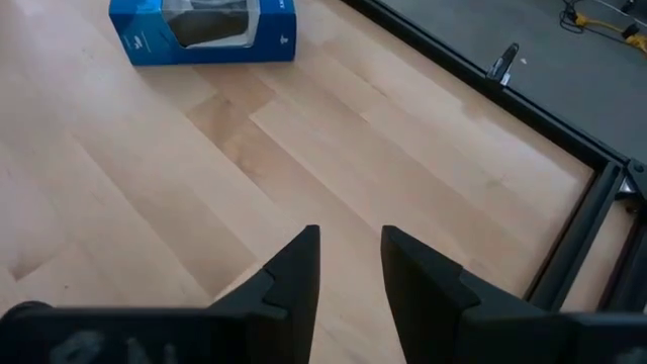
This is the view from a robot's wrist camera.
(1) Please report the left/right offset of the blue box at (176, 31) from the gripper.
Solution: 0.166 m to the left.
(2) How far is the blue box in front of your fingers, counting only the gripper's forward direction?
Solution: 0.286 m.
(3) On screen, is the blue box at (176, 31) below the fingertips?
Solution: No.
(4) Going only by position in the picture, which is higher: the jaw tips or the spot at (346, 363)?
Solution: The jaw tips.
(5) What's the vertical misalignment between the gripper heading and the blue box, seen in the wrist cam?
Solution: 0.082 m up.
